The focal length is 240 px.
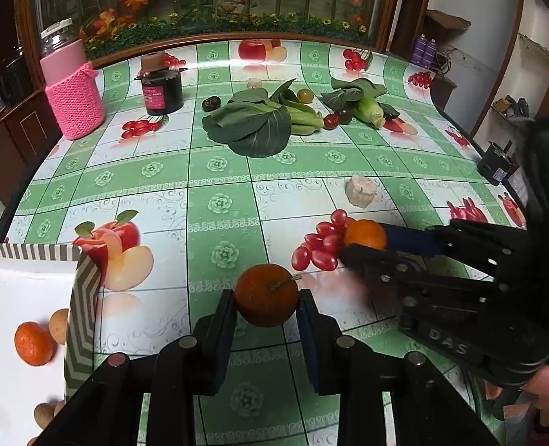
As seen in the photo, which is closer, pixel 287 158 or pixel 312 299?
pixel 312 299

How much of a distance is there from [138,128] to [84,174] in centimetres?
9.7

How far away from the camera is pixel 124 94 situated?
340mm

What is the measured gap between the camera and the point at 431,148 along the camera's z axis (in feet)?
1.049

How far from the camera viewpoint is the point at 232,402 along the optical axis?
11.1 cm

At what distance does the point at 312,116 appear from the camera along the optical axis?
0.868 ft

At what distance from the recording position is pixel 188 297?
0.150m

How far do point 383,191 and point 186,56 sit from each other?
1.343 feet

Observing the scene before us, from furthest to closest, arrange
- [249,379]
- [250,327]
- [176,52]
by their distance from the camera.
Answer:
[176,52] > [250,327] > [249,379]

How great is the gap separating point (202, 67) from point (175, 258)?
0.381 m

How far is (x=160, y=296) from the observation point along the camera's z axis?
14.7 centimetres

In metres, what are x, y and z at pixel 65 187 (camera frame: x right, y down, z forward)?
(-0.239, -0.045, 0.198)

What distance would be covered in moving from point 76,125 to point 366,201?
38.6cm

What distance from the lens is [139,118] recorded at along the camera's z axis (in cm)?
28.6

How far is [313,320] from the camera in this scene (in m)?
0.092

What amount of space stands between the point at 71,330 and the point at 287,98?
32.2cm

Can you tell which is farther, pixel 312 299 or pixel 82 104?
pixel 82 104

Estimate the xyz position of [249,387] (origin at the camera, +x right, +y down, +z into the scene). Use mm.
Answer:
(-14, 98, 119)

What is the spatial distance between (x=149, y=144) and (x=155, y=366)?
0.836 feet

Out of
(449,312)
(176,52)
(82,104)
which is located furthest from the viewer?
(176,52)

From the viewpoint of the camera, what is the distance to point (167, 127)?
10.65 inches

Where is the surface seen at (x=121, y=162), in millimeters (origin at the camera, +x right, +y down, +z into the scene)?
(-169, -69, 225)

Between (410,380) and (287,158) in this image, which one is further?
(287,158)
